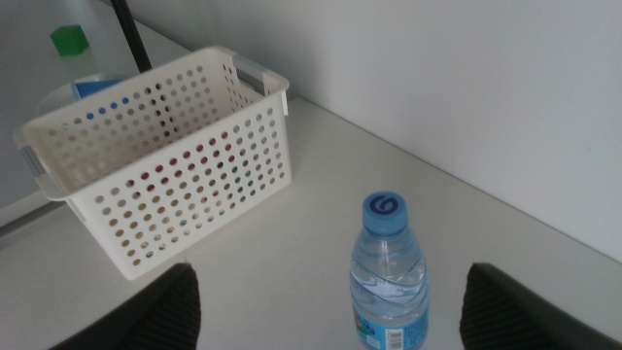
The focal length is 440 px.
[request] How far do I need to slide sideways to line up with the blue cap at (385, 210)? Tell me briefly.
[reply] 1.7 inches to the right, more or less.
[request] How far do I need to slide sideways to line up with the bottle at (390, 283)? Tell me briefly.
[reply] 2.0 inches to the right, more or less.
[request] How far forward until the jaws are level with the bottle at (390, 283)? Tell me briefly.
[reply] Approx. 7.0 inches.
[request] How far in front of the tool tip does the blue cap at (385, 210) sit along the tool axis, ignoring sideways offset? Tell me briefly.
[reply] I'd say 6.9 inches.
